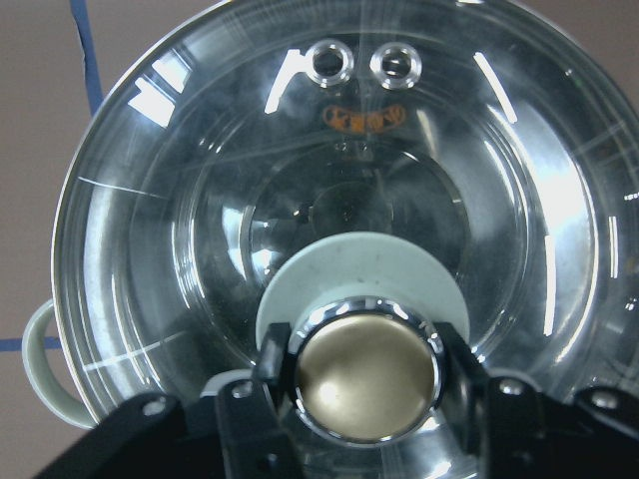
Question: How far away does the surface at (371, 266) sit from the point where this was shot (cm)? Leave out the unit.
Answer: 14.7

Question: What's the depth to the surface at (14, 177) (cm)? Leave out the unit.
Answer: 31.4

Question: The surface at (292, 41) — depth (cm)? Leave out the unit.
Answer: 18.1

